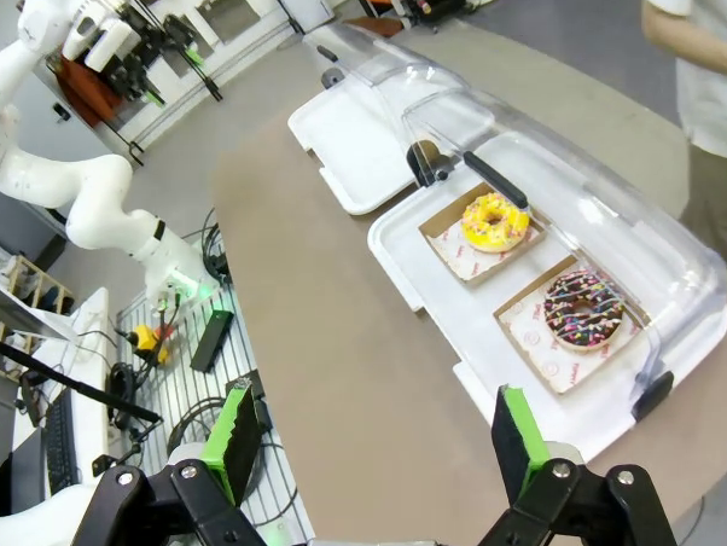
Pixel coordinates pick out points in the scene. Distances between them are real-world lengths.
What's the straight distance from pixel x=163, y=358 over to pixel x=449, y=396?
781 millimeters
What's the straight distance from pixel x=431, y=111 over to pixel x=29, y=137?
3446 millimeters
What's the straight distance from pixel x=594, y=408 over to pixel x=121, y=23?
722 millimeters
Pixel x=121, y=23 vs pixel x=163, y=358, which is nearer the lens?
Pixel x=121, y=23
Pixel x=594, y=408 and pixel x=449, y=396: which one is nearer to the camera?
Pixel x=594, y=408
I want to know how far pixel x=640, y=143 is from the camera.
1585 millimeters
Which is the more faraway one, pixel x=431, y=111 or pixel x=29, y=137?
Pixel x=29, y=137
